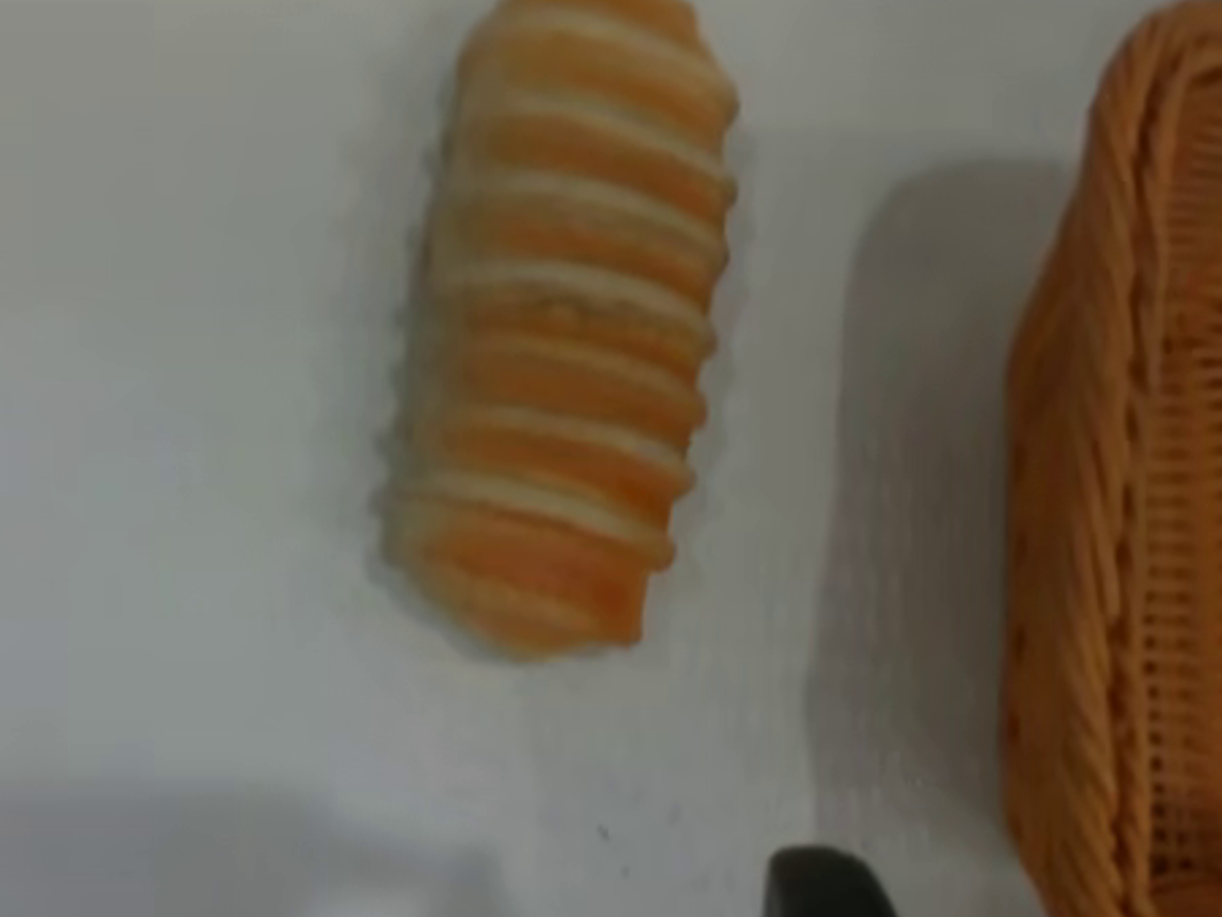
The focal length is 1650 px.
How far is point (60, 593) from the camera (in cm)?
33.6
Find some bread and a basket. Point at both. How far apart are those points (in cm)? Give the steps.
Bread: at (574, 258), depth ≈ 33.0 cm
Basket: at (1188, 361), depth ≈ 38.8 cm
Difference in the image plane ≈ 14.5 cm
Depth difference = 38.8 - 33.0 = 5.8 cm
Straight-line distance = √(difference in the image plane² + depth difference²) = √(14.5² + 5.8²) = 15.6 cm
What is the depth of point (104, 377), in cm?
34.6
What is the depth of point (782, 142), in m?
0.39
